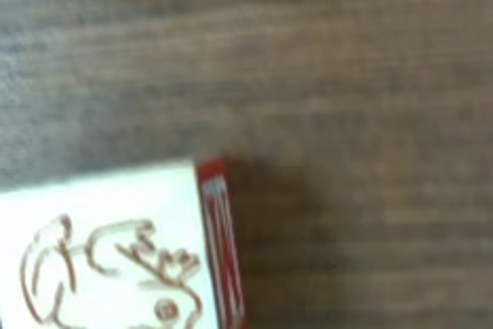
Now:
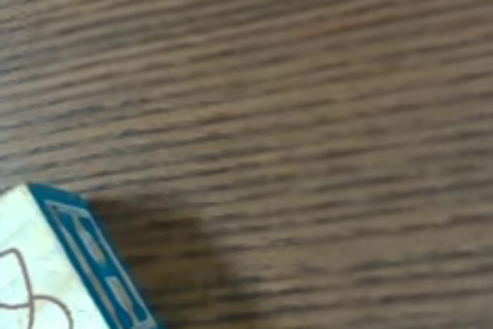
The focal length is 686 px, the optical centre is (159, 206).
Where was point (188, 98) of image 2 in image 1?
out of view
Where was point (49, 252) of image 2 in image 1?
out of view
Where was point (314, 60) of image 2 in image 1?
out of view
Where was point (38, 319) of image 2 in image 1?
out of view
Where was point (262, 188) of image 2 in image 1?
out of view
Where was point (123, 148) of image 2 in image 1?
out of view
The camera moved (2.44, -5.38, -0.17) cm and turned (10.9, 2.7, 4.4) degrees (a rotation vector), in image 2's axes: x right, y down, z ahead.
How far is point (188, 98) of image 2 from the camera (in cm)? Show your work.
In image 1: out of view, so can't triangulate
Depth: about 11.9 cm
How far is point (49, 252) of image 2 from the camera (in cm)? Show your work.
In image 1: out of view, so can't triangulate
Depth: about 9.0 cm
